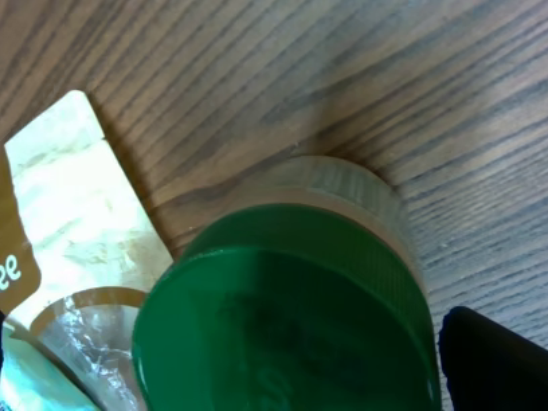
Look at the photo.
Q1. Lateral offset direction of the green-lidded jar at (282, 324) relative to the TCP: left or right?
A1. right

